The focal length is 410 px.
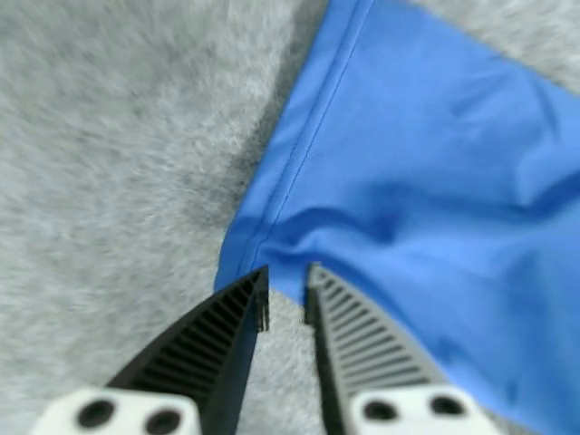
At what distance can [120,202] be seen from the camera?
21.7 centimetres

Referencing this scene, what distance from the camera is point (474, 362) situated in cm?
21.4

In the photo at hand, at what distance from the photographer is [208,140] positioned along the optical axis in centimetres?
21.1

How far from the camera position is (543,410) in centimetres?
21.6

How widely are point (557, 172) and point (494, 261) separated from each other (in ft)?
0.17

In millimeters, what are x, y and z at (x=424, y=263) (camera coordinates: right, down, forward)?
(70, 25, 205)

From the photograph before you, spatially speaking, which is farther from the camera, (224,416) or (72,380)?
(72,380)

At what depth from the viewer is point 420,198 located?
20.0 centimetres

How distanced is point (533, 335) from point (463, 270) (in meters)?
0.05

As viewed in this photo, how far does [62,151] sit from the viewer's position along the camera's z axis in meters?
0.21

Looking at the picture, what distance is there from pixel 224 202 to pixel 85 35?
105mm

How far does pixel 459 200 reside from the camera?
200 millimetres

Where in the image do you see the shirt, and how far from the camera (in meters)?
(435, 181), 0.199 meters

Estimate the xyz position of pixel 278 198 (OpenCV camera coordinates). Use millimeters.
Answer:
(-2, -7, 202)

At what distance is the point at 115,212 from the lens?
0.713ft

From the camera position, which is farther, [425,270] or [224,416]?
[425,270]

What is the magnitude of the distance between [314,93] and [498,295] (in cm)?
13.6
